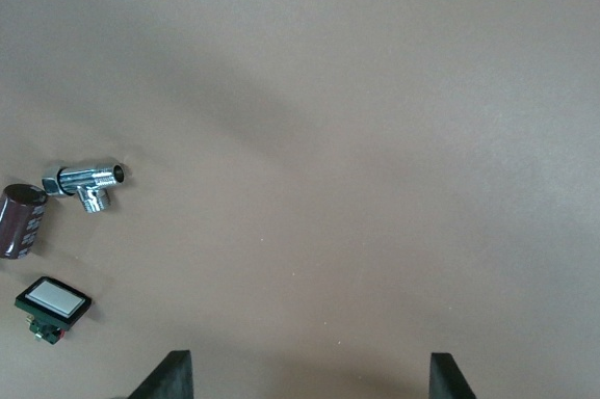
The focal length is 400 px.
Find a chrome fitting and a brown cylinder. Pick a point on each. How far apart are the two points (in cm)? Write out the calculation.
Chrome fitting: at (86, 183), depth: about 31.9 cm
Brown cylinder: at (21, 221), depth: about 32.9 cm
Gap across the image: about 6.8 cm
Depth gap = 32.9 - 31.9 = 1.0 cm
Straight-line distance = sqrt(gap across the image^2 + depth gap^2) = sqrt(6.8^2 + 1.0^2) = 6.9 cm
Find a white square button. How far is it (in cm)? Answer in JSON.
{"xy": [52, 304], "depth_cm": 35.9}
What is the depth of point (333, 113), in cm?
30.8
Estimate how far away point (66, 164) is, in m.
0.334
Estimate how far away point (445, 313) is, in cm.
37.3
